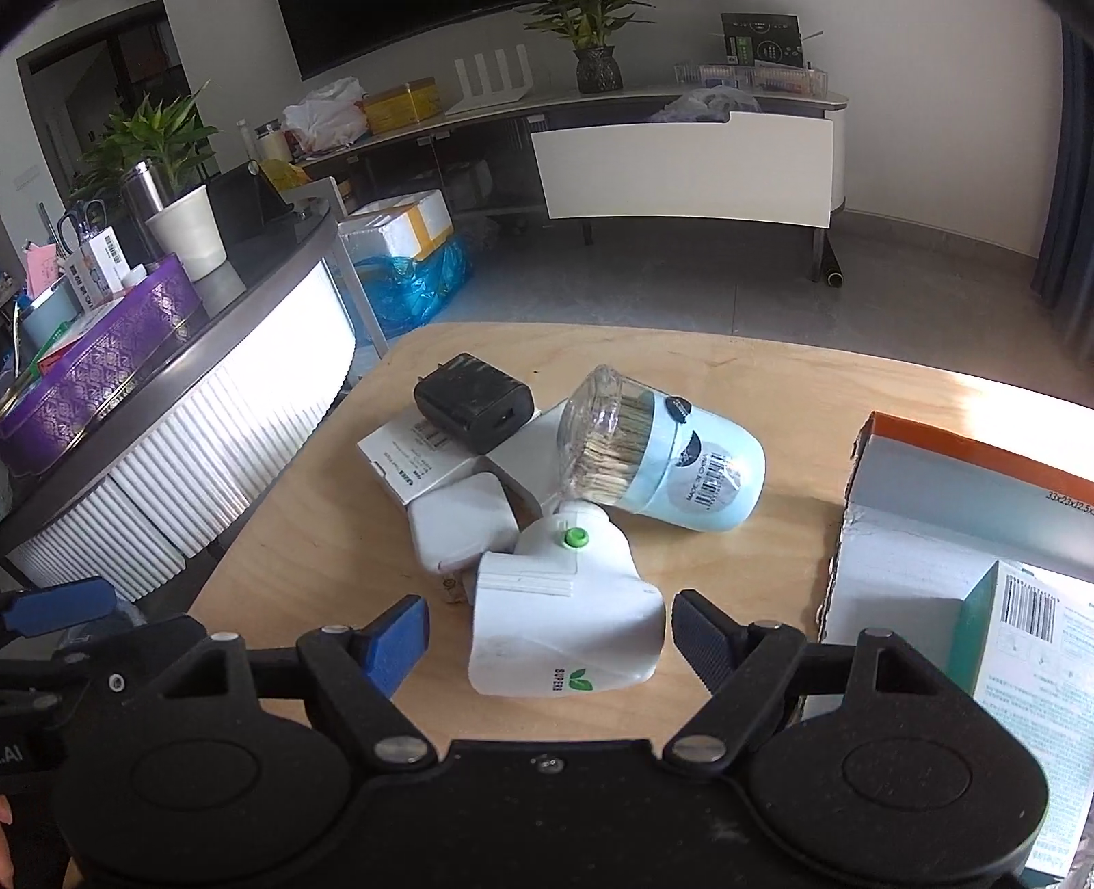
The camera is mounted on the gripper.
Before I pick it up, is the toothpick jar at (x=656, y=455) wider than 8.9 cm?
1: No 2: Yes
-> 1: No
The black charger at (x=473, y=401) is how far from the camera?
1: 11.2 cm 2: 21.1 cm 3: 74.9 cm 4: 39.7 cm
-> 2: 21.1 cm
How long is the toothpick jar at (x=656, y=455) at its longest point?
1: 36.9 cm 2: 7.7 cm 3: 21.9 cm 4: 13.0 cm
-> 2: 7.7 cm
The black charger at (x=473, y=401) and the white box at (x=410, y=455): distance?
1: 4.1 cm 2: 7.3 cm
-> 1: 4.1 cm
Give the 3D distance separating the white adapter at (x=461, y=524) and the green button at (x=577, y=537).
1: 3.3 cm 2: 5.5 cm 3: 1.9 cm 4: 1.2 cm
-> 2: 5.5 cm
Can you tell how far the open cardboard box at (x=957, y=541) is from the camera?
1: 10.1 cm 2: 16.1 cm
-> 2: 16.1 cm
